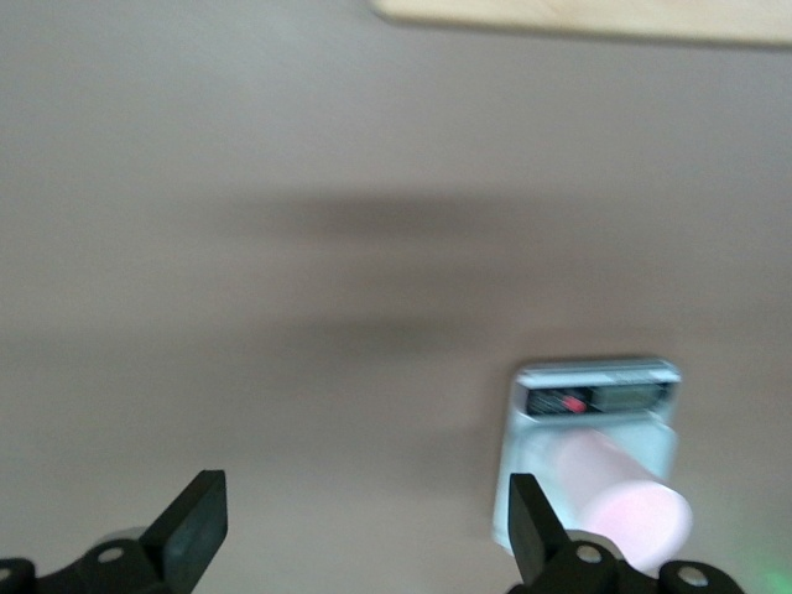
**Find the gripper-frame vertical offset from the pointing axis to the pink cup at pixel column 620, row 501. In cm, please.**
down 8.7 centimeters

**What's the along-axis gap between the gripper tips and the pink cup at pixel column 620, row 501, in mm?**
about 152 millimeters

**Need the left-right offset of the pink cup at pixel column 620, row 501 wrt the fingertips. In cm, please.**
right 16.0 centimeters

